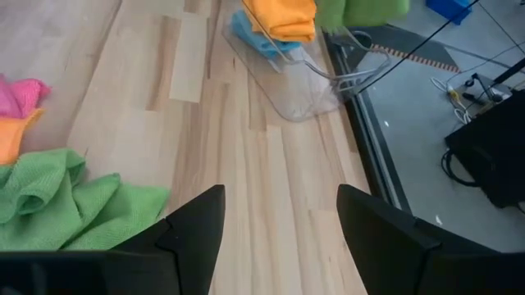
Relative to the end effector, the orange towel at <13, 126> falls on the left.
The hand is nearer to either the cloth at <285, 16> or the green towel at <61, 213>, and that one is the green towel.
Depth-wise, along the approach, the blue towel at <256, 39> lies in front of the fingers by 37.8 cm.
The horizontal offset in the image from the tool tip to the blue towel at <256, 39> is 1.9 cm to the left.
For the fingertips to be even with the orange towel at <13, 126>, the arm must advance 11.4 cm.
Relative to where the jaws point in the wrist view, the blue towel at <256, 39> is 7.0 cm up.
